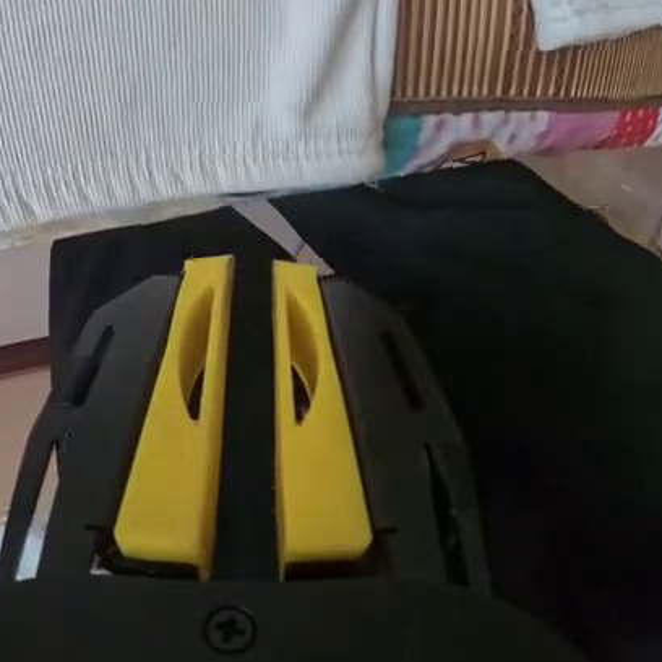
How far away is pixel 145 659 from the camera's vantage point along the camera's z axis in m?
0.045

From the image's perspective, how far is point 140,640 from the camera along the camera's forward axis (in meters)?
0.046

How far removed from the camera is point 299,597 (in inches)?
2.14

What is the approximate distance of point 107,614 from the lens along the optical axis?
1.87 inches

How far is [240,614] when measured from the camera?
52mm
